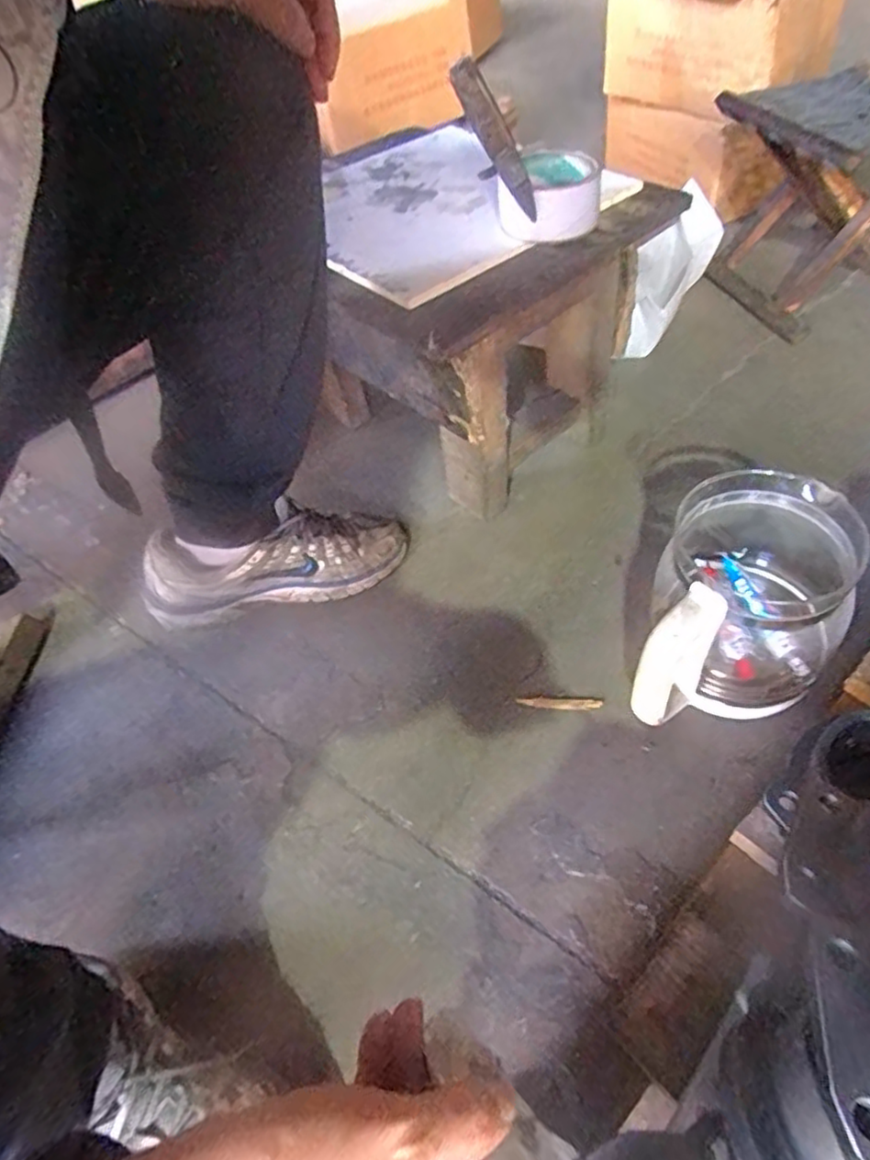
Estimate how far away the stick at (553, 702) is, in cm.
62.1
